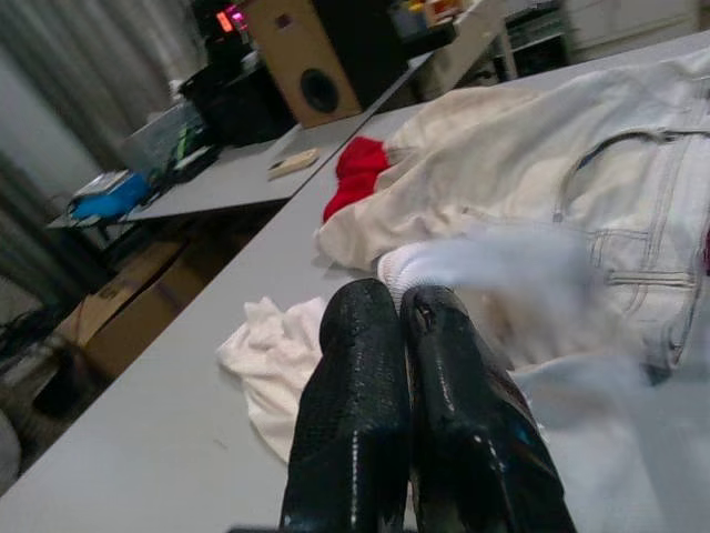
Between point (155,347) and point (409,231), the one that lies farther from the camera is point (155,347).
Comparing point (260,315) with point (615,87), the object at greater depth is point (260,315).
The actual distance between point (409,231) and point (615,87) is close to 25 cm.
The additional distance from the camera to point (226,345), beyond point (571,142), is 10 cm.
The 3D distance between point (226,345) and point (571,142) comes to 44 cm.
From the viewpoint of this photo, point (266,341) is 49 cm away.
